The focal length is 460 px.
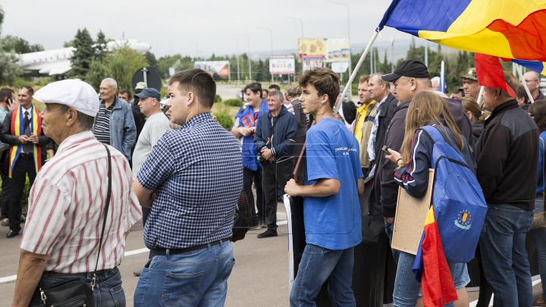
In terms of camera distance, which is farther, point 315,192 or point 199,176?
point 315,192

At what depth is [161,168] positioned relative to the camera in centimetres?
235

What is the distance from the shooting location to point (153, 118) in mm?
5578

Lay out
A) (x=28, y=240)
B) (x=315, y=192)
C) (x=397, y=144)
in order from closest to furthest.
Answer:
(x=28, y=240)
(x=315, y=192)
(x=397, y=144)

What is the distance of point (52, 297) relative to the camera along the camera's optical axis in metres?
2.05

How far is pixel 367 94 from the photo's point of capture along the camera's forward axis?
5754 mm

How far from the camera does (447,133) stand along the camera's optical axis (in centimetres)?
298

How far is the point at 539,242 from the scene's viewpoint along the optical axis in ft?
14.2

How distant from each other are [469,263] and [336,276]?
1812 millimetres

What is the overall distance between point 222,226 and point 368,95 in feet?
12.0

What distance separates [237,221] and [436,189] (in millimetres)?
1286

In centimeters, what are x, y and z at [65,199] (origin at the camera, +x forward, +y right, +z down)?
(206, -92, 21)

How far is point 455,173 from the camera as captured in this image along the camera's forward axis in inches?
113

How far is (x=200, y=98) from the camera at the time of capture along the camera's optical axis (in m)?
2.63

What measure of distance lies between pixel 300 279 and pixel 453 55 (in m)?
57.3

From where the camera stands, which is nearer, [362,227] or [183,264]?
[183,264]

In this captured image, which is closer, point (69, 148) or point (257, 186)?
point (69, 148)

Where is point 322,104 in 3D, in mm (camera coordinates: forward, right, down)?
(3164, 339, -336)

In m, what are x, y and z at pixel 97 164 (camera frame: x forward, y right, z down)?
(2.23, -0.84, 0.05)

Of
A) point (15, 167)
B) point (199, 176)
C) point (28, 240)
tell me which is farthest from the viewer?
point (15, 167)

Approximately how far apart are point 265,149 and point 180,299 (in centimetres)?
354

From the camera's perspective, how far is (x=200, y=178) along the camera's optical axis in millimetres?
2410

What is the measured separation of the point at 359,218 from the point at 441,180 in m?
0.65
